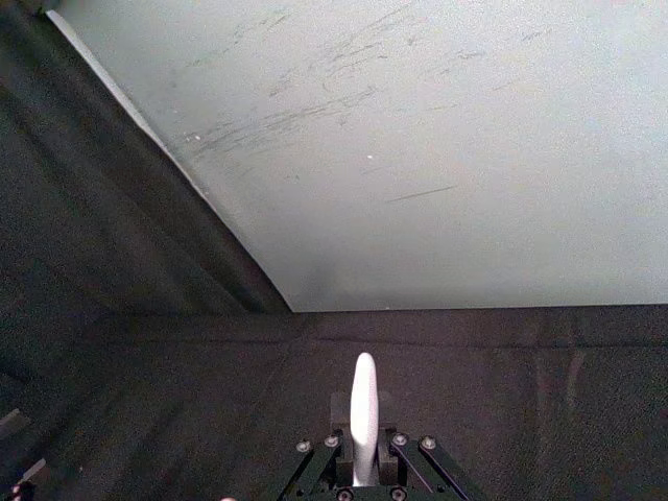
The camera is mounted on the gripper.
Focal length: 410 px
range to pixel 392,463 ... 0.13 meters.
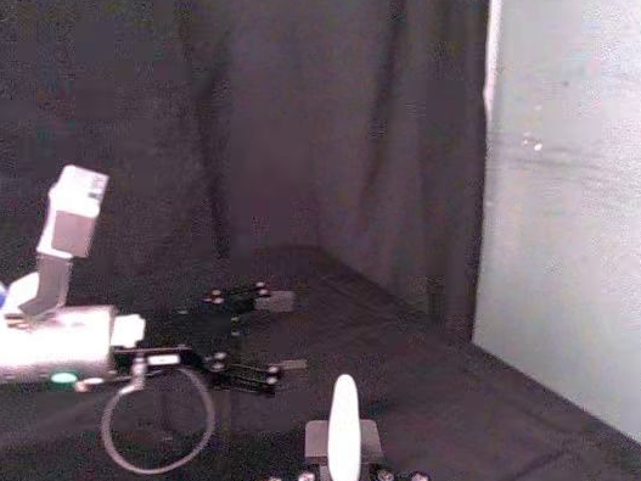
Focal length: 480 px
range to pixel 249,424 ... 0.45 meters.
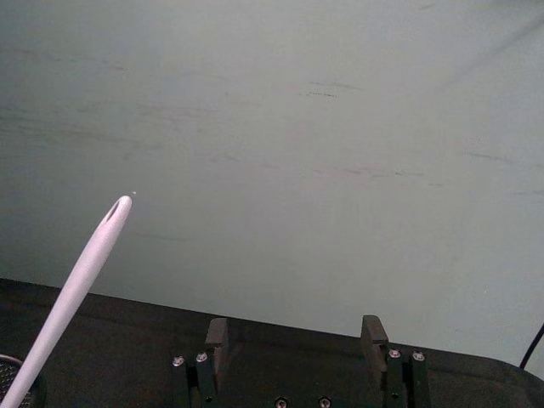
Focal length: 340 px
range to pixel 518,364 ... 0.70 meters.
